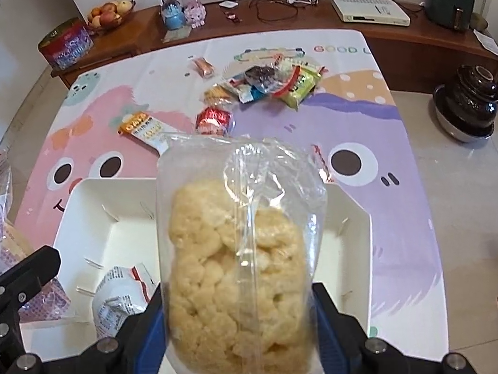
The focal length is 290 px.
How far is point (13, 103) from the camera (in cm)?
167.2
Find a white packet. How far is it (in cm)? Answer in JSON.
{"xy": [125, 292], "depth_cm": 25.7}
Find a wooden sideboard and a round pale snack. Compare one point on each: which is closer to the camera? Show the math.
Wooden sideboard: pixel (419, 57), depth ≈ 98.9 cm
Round pale snack: pixel (232, 324), depth ≈ 9.4 cm
Comparison: 9.4 < 98.9
Closer to the camera: round pale snack
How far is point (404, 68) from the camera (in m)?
1.076
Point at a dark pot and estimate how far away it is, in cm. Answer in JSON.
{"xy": [474, 95], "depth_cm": 84.7}
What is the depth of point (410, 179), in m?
0.318
